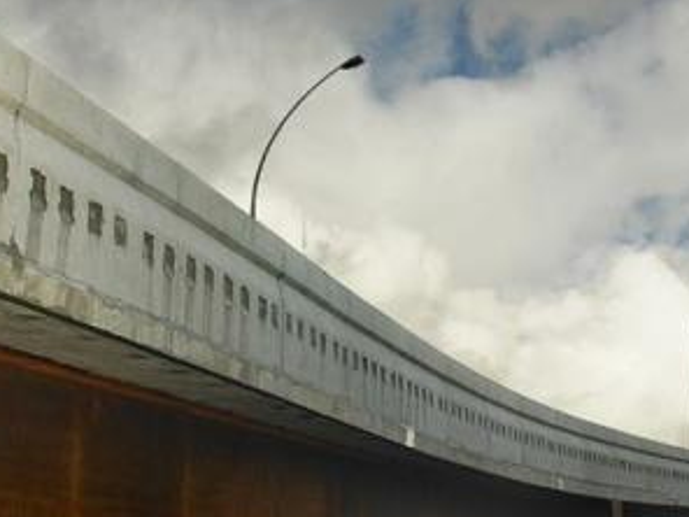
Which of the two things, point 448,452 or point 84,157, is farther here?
point 448,452

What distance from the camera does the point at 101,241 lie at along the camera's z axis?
31.8ft

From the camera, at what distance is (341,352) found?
1526 centimetres

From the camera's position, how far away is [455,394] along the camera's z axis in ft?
66.1

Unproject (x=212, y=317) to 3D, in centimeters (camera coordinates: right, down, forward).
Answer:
(-132, 60, 1161)

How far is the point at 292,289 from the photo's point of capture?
13.8m

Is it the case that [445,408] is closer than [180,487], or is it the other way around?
[180,487]

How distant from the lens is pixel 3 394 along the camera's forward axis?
9882mm

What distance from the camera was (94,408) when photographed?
11119 millimetres

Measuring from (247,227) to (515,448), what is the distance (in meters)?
12.3

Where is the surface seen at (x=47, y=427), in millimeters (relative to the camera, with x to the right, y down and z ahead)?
(-2680, 1524, 10403)

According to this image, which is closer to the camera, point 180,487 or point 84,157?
point 84,157

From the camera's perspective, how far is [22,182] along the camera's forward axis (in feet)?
28.6

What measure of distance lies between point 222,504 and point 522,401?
1221 centimetres

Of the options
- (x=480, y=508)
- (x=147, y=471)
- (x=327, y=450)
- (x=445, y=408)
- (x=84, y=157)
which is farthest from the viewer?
(x=480, y=508)

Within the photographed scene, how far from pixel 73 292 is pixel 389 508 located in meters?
10.7

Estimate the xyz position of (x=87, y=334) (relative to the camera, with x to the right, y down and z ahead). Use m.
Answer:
(-2.10, 0.62, 9.46)

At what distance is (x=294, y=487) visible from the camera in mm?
15127

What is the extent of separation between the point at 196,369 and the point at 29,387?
5.17ft

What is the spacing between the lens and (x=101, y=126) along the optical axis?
9.73m

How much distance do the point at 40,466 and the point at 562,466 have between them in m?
17.7

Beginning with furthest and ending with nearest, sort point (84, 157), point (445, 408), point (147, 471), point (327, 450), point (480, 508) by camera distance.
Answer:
point (480, 508) > point (445, 408) > point (327, 450) > point (147, 471) > point (84, 157)

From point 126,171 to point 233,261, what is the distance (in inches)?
93.9
